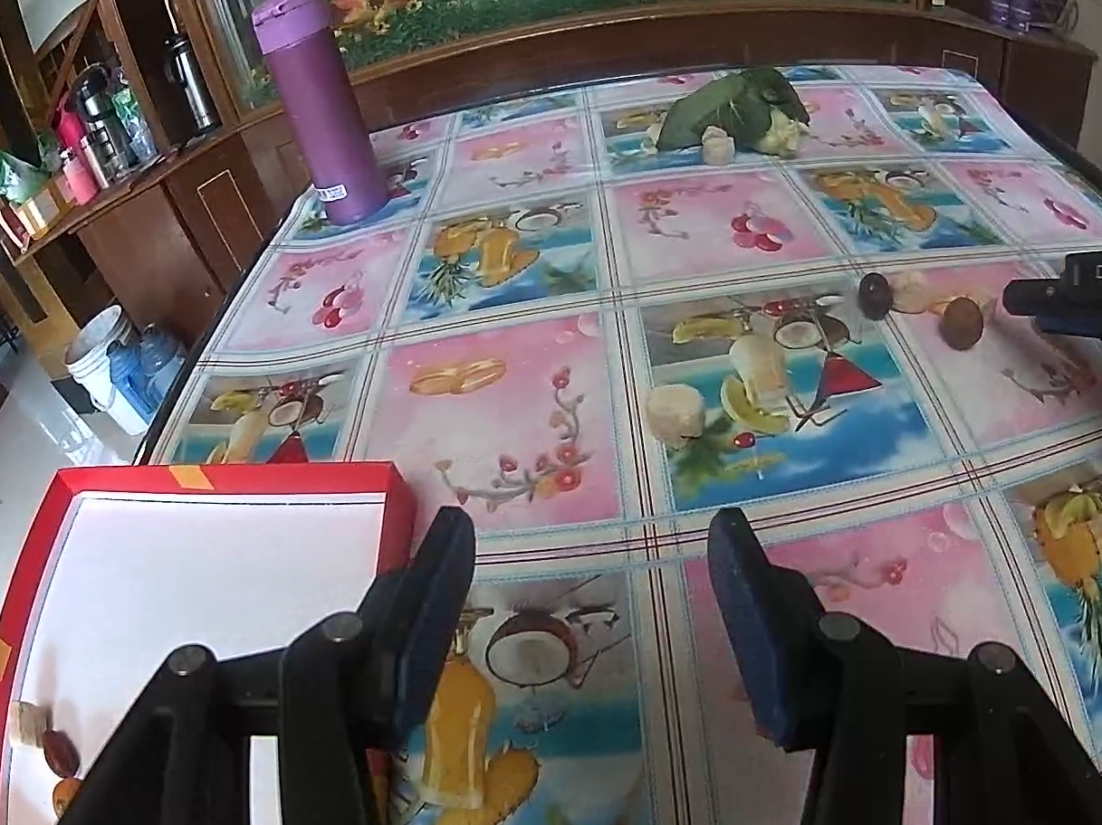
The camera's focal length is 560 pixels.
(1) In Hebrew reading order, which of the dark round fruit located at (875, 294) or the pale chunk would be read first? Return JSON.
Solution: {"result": "the dark round fruit"}
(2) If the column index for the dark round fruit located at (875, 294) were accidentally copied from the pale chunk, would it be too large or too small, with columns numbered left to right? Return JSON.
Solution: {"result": "too small"}
